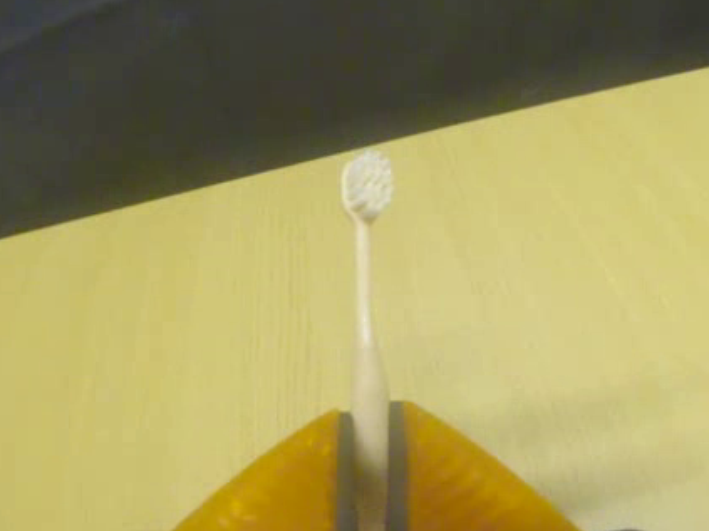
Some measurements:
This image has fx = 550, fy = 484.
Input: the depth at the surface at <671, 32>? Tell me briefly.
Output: 47.8 centimetres or so.
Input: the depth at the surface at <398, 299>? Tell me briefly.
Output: 35.0 centimetres or so.
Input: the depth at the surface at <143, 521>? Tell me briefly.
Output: 26.4 centimetres or so.
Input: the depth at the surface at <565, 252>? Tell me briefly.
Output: 34.1 centimetres or so.
